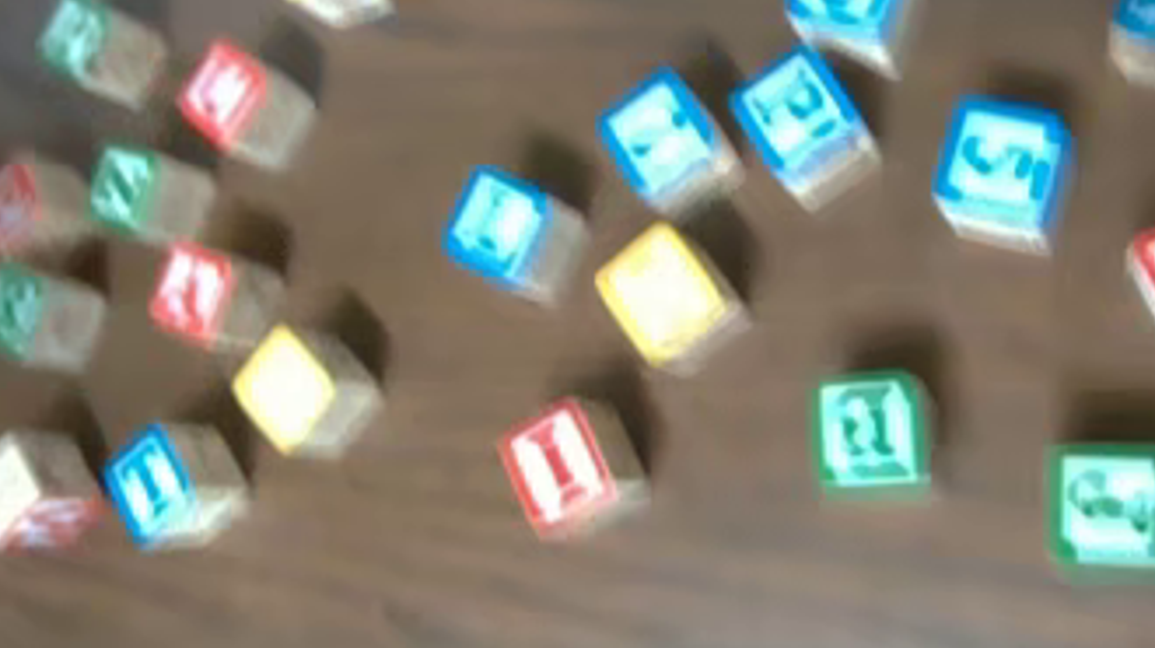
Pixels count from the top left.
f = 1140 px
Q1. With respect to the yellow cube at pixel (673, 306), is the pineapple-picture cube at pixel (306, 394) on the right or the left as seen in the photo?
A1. Left

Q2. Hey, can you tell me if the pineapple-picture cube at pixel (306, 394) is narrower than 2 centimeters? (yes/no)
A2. No

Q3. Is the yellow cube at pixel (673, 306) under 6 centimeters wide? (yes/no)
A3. Yes

